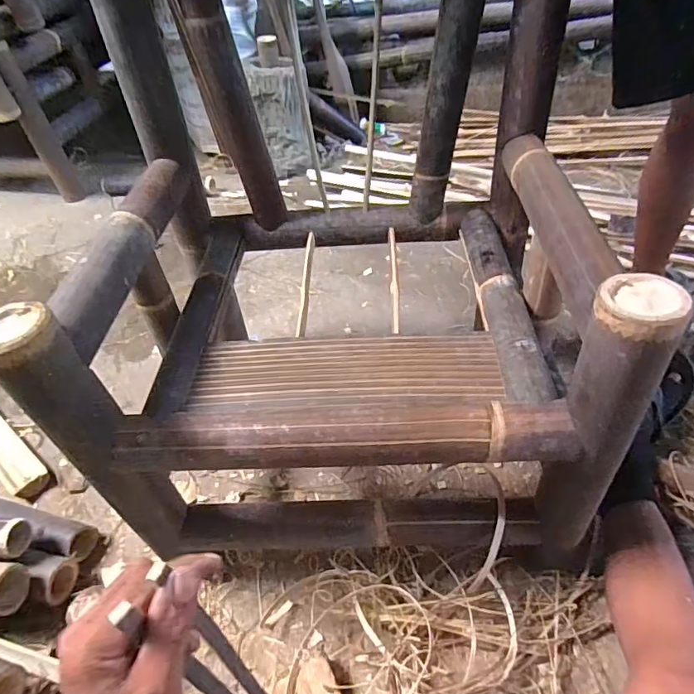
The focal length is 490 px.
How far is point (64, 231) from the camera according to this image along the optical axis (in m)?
1.642

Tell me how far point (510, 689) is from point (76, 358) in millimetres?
661

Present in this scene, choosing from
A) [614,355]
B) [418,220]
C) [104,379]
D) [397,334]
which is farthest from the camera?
[104,379]

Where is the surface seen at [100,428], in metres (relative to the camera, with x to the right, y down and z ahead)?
(-0.268, 0.090, 0.539)

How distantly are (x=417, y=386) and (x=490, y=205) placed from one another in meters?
0.412

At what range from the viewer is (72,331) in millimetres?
513

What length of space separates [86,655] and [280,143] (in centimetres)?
163.8

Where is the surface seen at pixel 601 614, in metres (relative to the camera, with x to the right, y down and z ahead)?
(0.360, 0.377, 0.667)

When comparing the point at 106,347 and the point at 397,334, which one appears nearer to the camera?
the point at 397,334

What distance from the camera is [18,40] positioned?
1.490m

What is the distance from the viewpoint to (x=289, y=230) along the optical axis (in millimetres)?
873

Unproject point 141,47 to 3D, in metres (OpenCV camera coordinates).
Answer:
(-0.285, -0.415, 0.707)

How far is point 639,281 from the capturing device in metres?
0.438

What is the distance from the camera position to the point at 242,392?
59.6 centimetres

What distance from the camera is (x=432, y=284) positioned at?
4.187 ft

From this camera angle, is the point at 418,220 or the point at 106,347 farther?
the point at 106,347

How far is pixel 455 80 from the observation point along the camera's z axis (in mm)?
713

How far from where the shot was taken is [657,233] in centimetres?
90.6

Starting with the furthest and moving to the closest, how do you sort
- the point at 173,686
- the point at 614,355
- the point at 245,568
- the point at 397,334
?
the point at 245,568
the point at 397,334
the point at 614,355
the point at 173,686

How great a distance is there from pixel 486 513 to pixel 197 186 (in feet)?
2.295

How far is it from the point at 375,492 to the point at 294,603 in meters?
0.221

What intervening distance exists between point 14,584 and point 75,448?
13.39 inches

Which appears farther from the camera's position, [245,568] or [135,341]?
[135,341]
